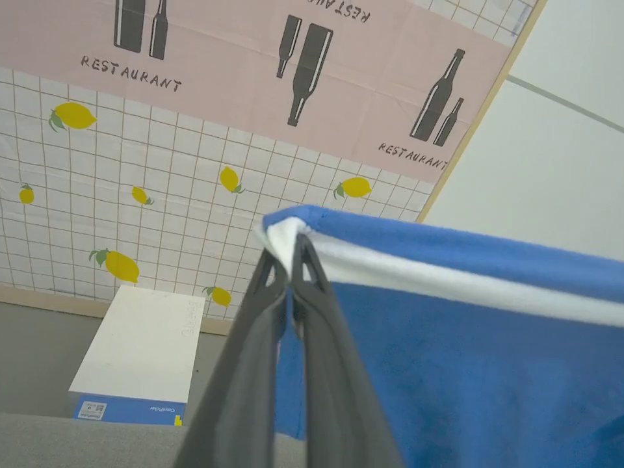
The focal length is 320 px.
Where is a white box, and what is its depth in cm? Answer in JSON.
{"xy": [141, 344], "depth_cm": 68.4}
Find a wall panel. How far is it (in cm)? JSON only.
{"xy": [56, 194], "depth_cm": 66.0}
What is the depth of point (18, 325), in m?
0.772
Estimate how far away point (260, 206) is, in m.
0.714
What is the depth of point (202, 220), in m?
0.723
